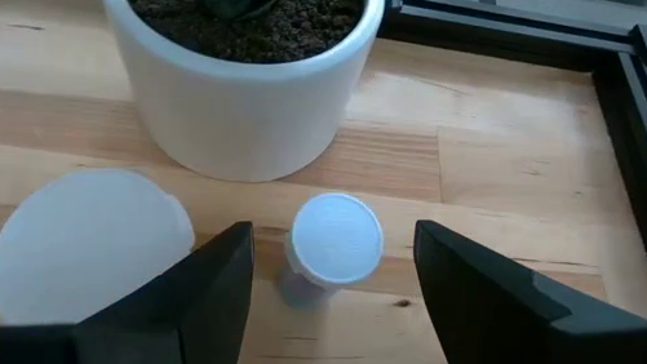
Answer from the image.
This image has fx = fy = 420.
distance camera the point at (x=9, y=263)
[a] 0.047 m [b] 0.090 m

b

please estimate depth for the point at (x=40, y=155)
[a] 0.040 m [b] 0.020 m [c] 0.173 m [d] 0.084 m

c

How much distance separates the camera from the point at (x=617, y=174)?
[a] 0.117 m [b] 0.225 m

b

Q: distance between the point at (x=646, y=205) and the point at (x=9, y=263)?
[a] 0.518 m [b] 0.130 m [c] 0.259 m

c

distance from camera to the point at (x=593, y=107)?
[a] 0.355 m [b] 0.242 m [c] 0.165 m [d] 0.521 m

b

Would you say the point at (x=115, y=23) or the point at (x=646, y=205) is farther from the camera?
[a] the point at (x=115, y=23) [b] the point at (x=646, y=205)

b

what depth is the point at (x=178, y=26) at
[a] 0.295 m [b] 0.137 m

b

